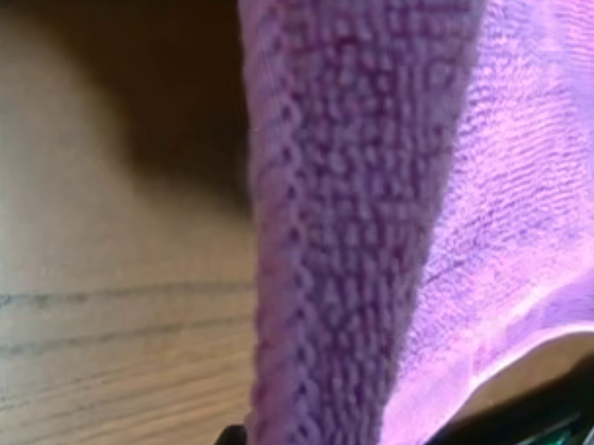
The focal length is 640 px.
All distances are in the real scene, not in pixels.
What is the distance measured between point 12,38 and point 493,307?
18.9 centimetres

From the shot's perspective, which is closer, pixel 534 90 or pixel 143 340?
pixel 143 340

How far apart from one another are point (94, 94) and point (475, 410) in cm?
26.5

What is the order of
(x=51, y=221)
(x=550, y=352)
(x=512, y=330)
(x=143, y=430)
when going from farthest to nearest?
(x=550, y=352), (x=512, y=330), (x=143, y=430), (x=51, y=221)

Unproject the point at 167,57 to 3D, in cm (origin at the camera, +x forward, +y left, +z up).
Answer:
(12.5, 2.6, 3.3)

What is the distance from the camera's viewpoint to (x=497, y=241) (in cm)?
21.4

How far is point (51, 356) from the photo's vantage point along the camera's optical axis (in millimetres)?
148

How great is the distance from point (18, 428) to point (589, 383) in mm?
322

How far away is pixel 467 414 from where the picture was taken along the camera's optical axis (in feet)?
1.04

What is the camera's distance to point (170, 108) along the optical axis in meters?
0.13

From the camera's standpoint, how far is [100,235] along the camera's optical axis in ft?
0.45

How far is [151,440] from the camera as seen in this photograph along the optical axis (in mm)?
187

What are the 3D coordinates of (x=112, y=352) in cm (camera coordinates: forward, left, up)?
(15.8, 4.7, -3.3)

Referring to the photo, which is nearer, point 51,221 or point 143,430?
point 51,221

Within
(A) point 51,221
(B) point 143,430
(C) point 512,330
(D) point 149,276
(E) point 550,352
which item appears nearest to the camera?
(A) point 51,221

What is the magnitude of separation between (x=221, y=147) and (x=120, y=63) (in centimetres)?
3.2

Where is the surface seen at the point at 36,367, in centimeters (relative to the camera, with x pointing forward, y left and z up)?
(14.7, 6.2, -3.5)

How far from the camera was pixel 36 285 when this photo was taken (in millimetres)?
134

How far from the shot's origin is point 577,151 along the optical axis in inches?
8.56

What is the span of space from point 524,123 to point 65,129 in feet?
0.44

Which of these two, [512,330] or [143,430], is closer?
[143,430]

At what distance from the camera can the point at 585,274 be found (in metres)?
0.26

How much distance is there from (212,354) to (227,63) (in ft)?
0.28
